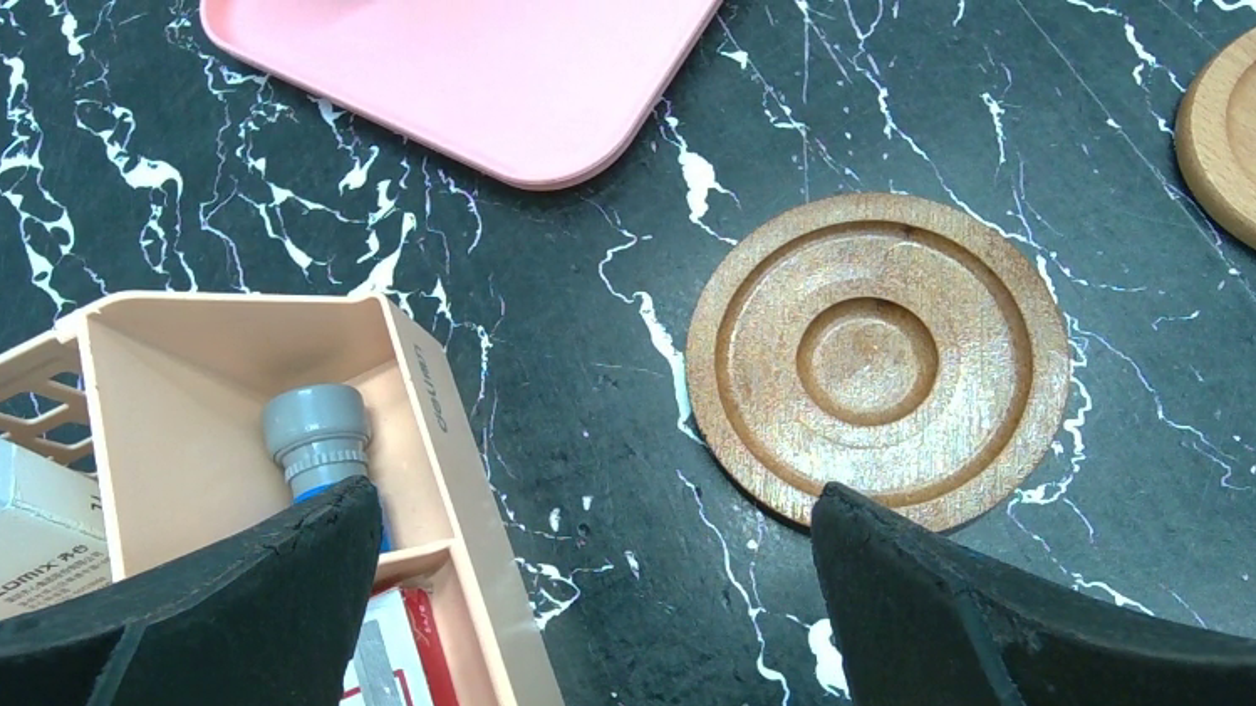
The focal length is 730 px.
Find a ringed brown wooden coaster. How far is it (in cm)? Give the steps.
Position in the image: (877, 339)
Endpoints: (687, 352), (1068, 367)
Apparent span = sqrt((1068 - 687)^2 + (367 - 352)^2) = 381 px
True span ≈ 10.8 cm
Distance = focal length * true span / apparent span = 730 * 10.8 / 381 = 20.7 cm
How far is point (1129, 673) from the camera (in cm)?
6.1
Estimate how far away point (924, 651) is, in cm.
10.0
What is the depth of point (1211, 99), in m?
0.218
